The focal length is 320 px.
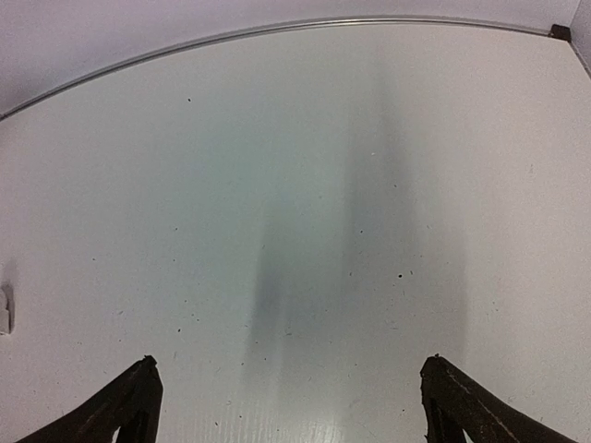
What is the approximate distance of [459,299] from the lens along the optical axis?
192mm

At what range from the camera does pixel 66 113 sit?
0.392 meters

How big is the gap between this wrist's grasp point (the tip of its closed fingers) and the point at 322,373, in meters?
0.114

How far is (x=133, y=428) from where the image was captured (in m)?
0.077

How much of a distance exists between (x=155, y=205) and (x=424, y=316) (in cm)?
24.2

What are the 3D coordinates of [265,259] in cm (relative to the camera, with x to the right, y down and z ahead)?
(-1.7, 2.8, 23.4)

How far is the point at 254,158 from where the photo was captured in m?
0.270

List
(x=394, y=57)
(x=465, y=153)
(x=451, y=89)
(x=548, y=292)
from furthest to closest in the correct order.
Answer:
(x=394, y=57) → (x=451, y=89) → (x=465, y=153) → (x=548, y=292)

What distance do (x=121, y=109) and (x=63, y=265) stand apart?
0.205 meters

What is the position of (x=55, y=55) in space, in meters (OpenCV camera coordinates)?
(-0.416, -0.297, 0.409)

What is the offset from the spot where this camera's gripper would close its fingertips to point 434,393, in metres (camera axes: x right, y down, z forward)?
(0.044, 0.003, -0.010)

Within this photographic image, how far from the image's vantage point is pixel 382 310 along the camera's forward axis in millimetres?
202

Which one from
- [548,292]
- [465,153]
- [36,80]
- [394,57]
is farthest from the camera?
[36,80]

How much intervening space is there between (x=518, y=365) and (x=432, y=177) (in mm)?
155

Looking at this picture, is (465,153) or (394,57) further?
(394,57)

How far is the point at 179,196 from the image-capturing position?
0.899 ft

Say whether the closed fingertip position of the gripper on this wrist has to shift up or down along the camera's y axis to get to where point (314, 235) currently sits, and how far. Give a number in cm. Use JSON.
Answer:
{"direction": "up", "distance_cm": 4.1}

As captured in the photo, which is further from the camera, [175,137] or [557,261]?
[175,137]

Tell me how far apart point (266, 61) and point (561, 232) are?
1.084ft

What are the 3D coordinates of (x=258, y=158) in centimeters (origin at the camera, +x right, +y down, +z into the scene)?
(-2.6, -5.5, 27.0)

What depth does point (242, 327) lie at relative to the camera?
21.8 centimetres

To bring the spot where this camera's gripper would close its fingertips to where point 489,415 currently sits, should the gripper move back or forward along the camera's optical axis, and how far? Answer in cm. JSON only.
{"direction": "back", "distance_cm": 3.9}

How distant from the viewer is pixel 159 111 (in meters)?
0.328

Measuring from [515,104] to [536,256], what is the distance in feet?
0.488

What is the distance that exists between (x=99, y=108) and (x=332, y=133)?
0.328 metres

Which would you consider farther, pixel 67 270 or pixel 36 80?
pixel 36 80

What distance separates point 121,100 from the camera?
360 mm
